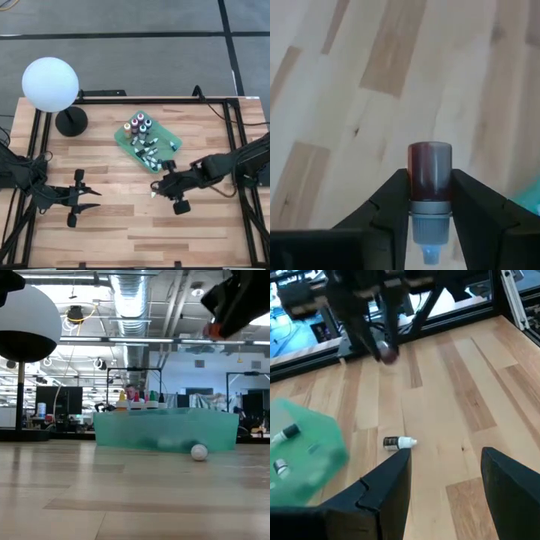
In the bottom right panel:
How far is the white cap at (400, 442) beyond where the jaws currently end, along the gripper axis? Looking down the gripper's axis, the fingertips are behind the white cap at (400, 442) by 9.3 inches.
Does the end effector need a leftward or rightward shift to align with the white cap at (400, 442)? For alignment with the white cap at (400, 442), the direction of travel is left.
